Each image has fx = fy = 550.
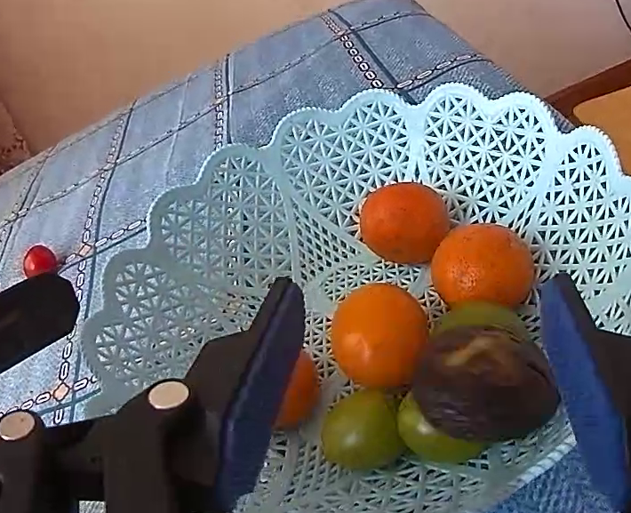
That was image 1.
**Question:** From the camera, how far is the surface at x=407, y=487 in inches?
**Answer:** 6 inches

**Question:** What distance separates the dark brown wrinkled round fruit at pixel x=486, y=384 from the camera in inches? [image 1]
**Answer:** 5 inches

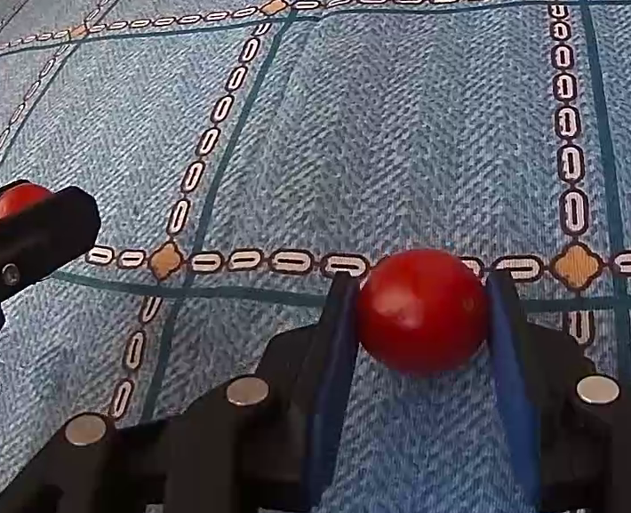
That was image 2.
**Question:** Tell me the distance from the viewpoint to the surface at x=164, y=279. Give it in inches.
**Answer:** 7 inches

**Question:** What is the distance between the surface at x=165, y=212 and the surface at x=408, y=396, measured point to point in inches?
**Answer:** 4 inches

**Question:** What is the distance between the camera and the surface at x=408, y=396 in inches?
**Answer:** 5 inches

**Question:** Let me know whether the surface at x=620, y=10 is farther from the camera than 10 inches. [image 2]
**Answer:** no

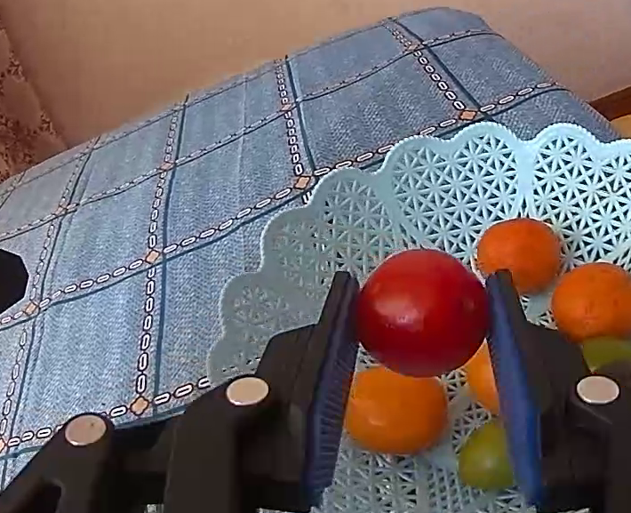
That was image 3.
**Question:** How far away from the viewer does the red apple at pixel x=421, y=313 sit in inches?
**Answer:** 4 inches

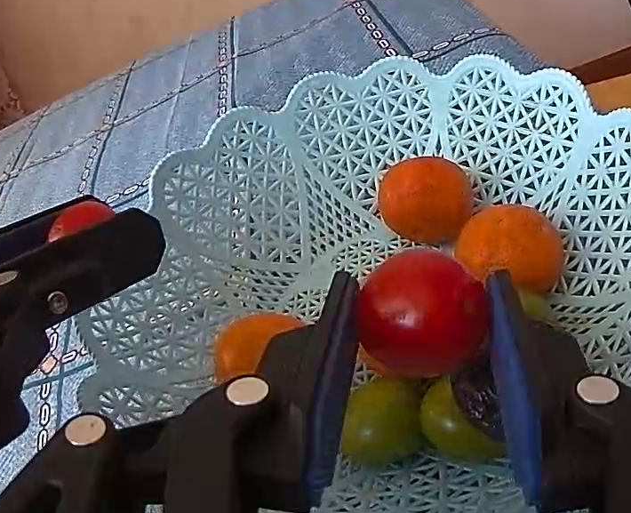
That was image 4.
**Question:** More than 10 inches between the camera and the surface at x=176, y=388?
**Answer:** no

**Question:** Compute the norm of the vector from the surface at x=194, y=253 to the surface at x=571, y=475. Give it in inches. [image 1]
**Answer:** 7 inches

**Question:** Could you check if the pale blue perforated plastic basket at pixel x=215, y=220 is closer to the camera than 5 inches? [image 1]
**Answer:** no

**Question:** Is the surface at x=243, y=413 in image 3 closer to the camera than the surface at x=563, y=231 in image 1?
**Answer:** yes

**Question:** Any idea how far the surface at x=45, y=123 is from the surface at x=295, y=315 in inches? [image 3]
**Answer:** 47 inches

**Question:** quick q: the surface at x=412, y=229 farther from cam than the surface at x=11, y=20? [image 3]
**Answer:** no

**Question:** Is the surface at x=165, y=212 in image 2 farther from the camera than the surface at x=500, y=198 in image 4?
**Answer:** no

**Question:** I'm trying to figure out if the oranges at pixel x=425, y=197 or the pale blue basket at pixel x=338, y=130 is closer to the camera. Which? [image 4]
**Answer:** the oranges

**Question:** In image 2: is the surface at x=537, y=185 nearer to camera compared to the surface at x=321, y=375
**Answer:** no

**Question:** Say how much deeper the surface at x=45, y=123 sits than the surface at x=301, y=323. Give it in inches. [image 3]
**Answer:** 37 inches

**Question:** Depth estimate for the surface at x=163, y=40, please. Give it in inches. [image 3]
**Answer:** 46 inches

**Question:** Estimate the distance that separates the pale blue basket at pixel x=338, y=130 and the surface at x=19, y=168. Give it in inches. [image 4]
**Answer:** 15 inches

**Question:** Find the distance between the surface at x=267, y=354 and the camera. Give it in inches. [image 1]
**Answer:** 4 inches

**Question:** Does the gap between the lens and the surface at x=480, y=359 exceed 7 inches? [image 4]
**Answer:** no

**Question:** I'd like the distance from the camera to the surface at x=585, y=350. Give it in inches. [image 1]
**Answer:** 3 inches

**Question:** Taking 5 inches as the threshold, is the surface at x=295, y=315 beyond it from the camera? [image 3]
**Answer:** yes

